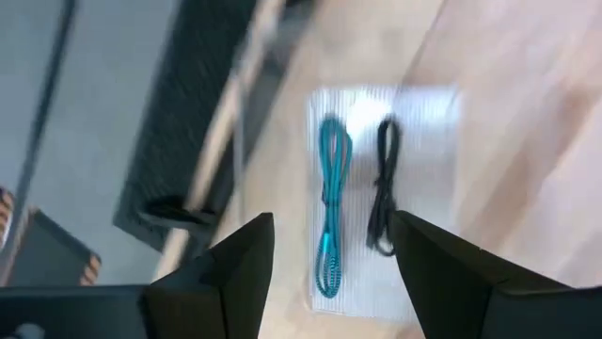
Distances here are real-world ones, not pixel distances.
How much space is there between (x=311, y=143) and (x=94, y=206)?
148.0cm

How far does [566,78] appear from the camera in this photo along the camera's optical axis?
0.22 meters

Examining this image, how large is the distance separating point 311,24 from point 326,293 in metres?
0.24

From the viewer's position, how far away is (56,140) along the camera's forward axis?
1.39 metres

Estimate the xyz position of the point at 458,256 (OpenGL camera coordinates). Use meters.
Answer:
(0.036, -0.019, -0.070)

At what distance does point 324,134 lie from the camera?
26.3cm

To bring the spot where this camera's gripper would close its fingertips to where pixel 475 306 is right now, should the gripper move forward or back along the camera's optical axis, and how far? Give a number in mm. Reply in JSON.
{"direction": "back", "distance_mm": 48}

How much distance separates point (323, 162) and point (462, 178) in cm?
11.3

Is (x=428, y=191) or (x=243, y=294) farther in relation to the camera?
(x=428, y=191)

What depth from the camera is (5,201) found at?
1523 mm

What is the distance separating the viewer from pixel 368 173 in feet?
0.85

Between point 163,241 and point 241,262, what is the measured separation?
0.897ft

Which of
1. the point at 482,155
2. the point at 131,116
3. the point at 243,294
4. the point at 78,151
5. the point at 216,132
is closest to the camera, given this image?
the point at 243,294

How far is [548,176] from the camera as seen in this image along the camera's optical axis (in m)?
0.23

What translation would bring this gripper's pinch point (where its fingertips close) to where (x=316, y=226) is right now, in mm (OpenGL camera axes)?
(1, -29, -166)

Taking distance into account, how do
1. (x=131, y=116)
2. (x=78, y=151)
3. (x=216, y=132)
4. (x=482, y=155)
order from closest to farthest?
(x=482, y=155)
(x=216, y=132)
(x=131, y=116)
(x=78, y=151)

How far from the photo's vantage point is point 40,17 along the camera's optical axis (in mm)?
1333

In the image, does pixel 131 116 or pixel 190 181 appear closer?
pixel 190 181

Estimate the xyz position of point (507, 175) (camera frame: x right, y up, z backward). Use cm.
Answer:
(15.7, -0.2, -23.3)

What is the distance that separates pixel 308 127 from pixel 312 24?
0.283 feet

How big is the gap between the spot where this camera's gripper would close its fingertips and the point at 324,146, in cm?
16.0

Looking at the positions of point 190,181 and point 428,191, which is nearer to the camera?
point 428,191

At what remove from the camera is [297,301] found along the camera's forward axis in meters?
0.29

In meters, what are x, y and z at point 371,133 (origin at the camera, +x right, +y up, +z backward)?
(0.056, 0.033, -0.254)

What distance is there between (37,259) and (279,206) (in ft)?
6.08

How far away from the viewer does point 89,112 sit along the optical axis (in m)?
1.32

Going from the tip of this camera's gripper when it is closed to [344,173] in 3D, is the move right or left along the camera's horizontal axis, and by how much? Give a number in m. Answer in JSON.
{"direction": "right", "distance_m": 0.025}
